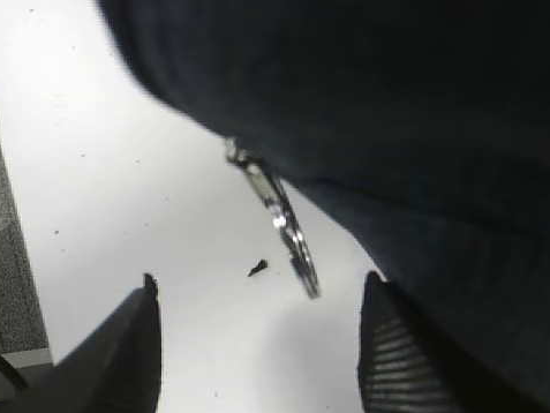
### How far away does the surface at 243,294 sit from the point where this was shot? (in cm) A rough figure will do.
19 cm

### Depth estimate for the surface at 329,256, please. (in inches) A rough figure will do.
7 in

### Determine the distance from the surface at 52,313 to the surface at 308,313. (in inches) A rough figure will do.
4 in

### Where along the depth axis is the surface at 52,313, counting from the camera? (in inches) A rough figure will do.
8 in

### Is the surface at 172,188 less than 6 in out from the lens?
No

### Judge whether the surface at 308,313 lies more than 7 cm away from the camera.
Yes

